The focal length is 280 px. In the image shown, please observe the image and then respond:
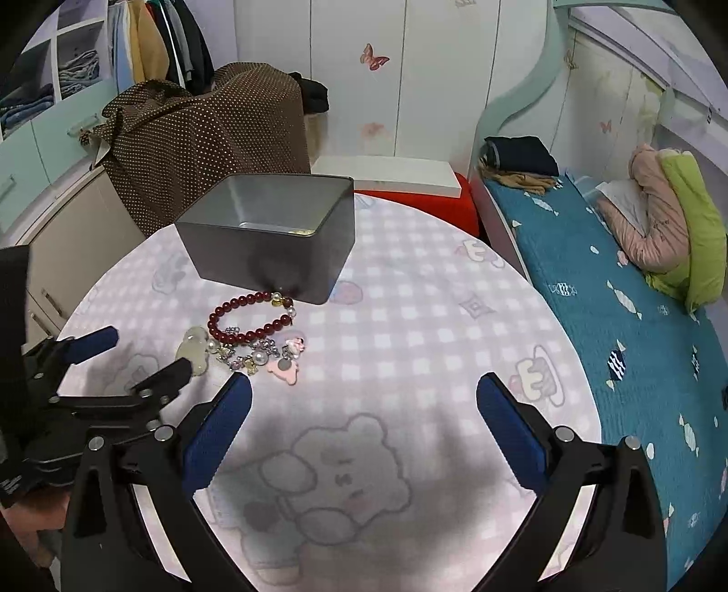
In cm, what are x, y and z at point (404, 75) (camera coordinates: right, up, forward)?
(17.4, 94.5, 92.3)

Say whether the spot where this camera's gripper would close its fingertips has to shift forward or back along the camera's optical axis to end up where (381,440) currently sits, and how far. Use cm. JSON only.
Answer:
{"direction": "forward", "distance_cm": 2.6}

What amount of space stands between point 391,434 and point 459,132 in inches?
52.20

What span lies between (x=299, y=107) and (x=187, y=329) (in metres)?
0.873

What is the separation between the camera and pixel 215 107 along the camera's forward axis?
46.7 cm

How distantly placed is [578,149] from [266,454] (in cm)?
166.4

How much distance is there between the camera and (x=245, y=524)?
11.4 centimetres

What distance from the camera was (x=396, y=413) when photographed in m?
0.167

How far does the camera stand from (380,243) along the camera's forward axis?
277 mm

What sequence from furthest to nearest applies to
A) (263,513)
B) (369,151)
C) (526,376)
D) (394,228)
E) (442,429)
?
1. (369,151)
2. (394,228)
3. (526,376)
4. (442,429)
5. (263,513)

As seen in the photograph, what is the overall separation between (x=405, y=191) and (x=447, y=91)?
21.12 inches

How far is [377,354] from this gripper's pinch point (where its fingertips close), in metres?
0.067

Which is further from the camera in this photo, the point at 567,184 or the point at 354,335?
the point at 567,184

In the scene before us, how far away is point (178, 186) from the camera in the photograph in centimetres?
59.5

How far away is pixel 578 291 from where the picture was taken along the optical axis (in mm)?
608

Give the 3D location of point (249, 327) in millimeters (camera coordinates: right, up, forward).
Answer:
(-91, -25, 211)

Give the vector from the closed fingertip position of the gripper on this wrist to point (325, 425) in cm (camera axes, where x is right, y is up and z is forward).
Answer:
(-2.5, -4.4, 3.2)

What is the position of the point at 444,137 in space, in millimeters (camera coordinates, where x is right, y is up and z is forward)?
(375, 740, 1121)

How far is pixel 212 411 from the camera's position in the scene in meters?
0.076

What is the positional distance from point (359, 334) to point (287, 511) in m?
0.134

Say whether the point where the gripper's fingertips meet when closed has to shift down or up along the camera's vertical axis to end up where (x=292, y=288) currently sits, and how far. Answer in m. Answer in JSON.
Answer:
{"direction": "up", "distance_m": 0.043}

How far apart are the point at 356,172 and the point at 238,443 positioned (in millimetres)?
1116

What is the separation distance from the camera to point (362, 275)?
0.248m

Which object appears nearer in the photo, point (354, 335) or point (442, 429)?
point (442, 429)

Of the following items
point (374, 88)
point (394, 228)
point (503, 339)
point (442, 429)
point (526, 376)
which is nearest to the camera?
point (442, 429)

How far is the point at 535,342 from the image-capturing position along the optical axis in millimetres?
198

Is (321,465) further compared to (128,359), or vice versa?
(128,359)
